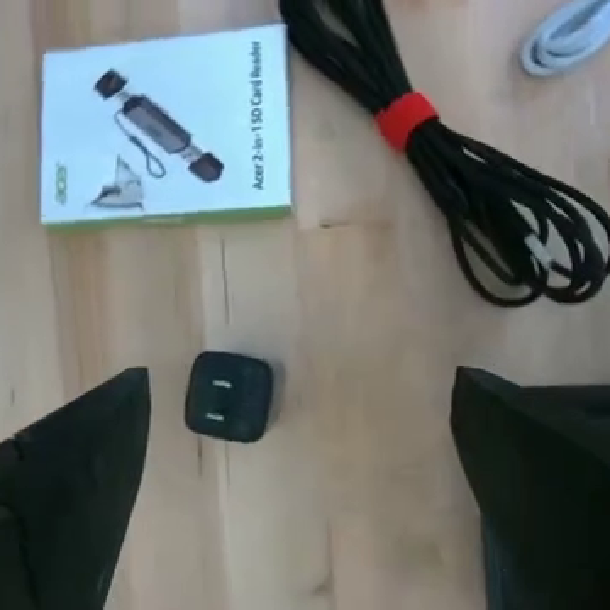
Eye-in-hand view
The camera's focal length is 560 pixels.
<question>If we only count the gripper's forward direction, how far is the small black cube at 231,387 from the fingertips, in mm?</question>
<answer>Approx. 86 mm.</answer>
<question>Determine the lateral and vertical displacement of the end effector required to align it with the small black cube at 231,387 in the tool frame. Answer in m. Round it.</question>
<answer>It's 0.02 m left and 0.05 m down in the gripper's frame.</answer>
